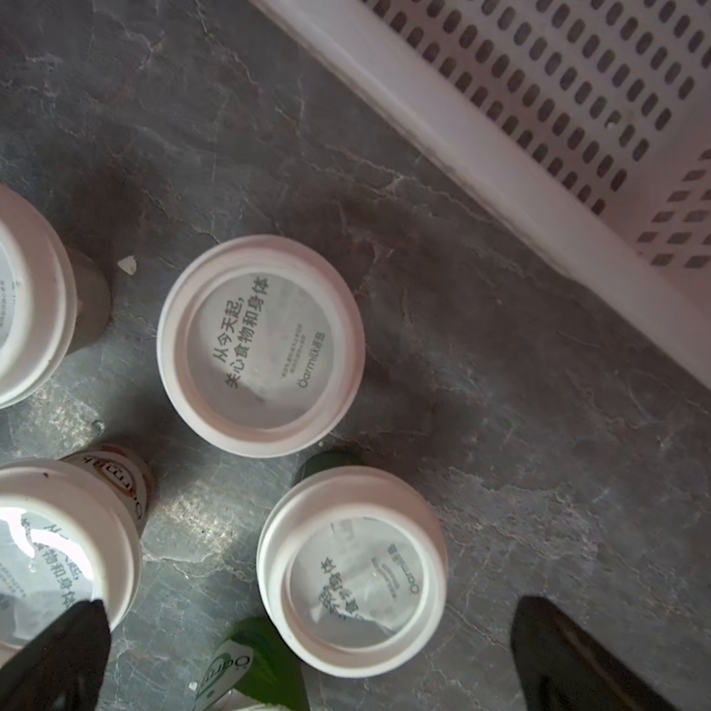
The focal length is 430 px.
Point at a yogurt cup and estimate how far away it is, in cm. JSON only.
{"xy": [262, 324], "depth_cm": 15.0}
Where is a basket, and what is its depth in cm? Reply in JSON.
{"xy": [696, 149], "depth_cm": 19.8}
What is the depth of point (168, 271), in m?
0.211
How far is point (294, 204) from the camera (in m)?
0.209
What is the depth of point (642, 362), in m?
0.227
